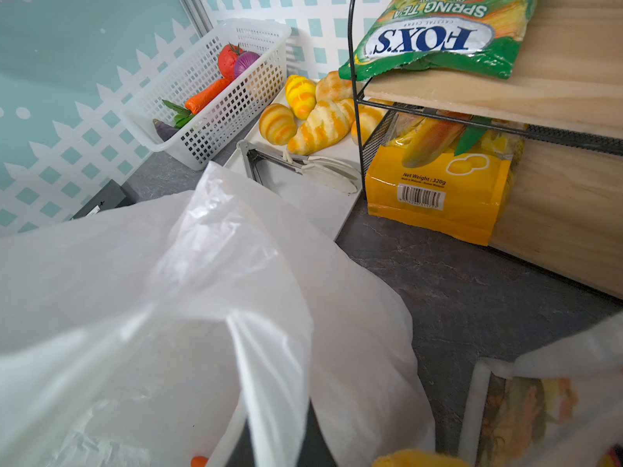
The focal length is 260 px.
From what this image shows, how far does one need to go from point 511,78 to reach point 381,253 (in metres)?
0.20

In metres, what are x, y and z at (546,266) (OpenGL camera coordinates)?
(0.234, -0.030, -0.293)

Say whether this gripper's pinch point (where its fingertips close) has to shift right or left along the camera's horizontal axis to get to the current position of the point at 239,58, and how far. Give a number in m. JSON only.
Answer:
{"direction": "left", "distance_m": 0.151}

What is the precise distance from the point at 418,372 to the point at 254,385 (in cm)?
25.9

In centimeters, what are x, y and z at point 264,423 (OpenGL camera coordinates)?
(-1.2, -4.3, -6.3)

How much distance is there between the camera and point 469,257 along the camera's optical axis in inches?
12.72

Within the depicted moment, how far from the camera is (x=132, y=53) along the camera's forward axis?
1.835 feet

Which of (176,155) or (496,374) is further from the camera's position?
(176,155)

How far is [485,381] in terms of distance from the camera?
26.7cm

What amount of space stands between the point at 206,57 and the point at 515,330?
0.75m

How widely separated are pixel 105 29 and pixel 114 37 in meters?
0.02

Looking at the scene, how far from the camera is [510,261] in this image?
0.31 metres

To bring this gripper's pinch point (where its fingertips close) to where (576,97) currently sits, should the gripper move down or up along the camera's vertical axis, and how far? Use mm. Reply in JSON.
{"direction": "up", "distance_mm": 131}

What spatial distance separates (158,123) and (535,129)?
63.2 centimetres

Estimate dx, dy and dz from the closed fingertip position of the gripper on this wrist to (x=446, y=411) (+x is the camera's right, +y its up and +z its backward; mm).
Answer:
(135, -106, -169)

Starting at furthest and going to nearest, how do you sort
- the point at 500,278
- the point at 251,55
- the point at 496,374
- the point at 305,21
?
the point at 251,55 → the point at 305,21 → the point at 500,278 → the point at 496,374

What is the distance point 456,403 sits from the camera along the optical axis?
266 mm

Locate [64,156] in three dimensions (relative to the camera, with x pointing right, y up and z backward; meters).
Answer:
(-0.566, 0.164, -0.529)

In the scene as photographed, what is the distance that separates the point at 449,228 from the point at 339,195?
15.4 centimetres

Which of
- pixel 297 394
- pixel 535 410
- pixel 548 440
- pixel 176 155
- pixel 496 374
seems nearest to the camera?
pixel 297 394

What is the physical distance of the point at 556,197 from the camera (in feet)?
1.04

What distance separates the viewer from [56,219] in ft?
1.85

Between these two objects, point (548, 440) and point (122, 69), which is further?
point (122, 69)

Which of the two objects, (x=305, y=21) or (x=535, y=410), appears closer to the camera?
(x=535, y=410)

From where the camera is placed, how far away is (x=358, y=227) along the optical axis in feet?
1.23

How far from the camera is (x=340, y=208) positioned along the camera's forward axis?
38.9 centimetres

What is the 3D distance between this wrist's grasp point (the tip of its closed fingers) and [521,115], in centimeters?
22.2
